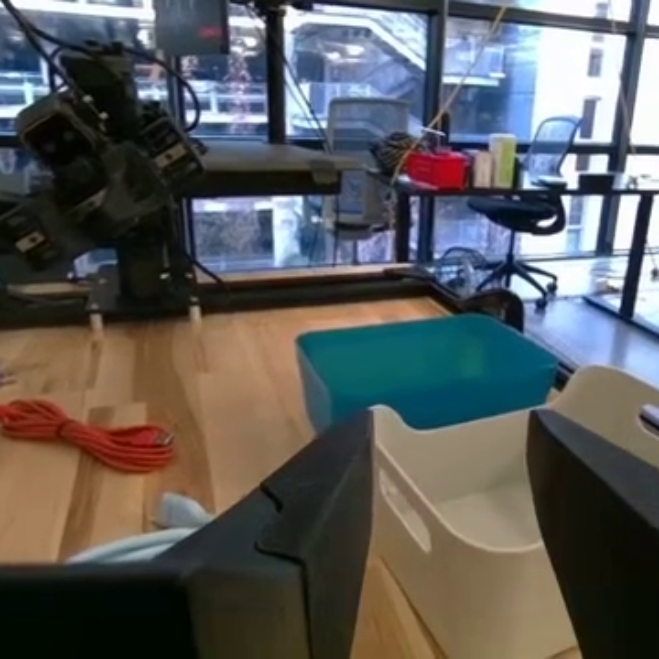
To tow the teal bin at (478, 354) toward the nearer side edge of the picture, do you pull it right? yes
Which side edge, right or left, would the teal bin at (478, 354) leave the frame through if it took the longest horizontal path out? left
